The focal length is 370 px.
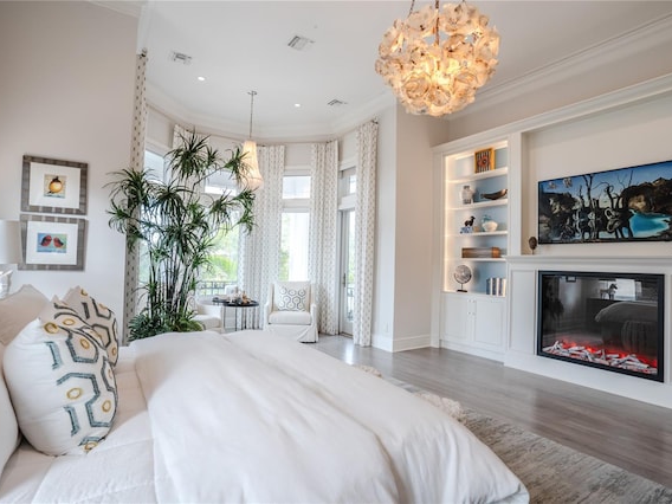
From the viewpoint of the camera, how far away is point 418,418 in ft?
4.19

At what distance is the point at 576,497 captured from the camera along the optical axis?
1.88m

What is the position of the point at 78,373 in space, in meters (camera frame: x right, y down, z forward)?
(-0.81, 0.38, 1.16)

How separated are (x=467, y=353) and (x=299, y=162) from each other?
4.08 meters

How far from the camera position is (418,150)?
534 centimetres

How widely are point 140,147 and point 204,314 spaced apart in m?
2.38

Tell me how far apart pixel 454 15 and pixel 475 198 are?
326 cm

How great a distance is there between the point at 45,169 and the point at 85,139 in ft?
1.39

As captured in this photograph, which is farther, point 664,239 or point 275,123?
point 275,123

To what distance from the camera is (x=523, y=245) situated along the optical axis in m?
4.50

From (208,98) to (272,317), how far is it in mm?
3366

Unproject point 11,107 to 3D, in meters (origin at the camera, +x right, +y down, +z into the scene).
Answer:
(-2.67, -1.19, 3.03)

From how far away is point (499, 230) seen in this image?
501 centimetres

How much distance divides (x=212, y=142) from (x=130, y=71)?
2699 mm

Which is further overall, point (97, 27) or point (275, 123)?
point (275, 123)

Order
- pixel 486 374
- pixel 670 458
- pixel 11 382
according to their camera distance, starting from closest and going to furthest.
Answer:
pixel 11 382 < pixel 670 458 < pixel 486 374

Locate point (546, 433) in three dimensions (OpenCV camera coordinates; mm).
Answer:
(1487, 1286, 2618)

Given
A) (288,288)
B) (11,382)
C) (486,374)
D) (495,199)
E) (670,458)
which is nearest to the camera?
(11,382)

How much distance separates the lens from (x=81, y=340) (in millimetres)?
1246

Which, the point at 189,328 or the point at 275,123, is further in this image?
the point at 275,123

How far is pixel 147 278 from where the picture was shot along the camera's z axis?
5398mm

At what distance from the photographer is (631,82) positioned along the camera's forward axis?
3818mm

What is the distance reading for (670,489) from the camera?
199cm
